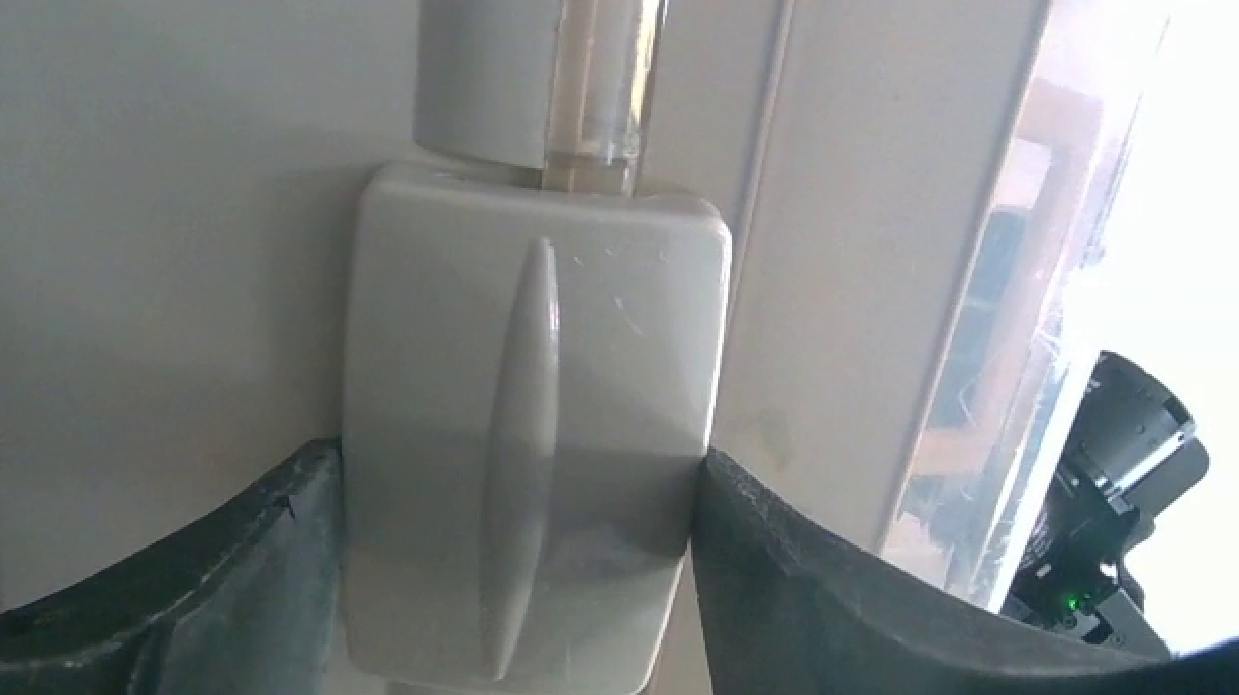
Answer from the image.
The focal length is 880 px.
Question: Give the pixel coordinates of the cream latch. Don't guess: give 'n/a' if it isn't shown.
Answer: (x=528, y=332)

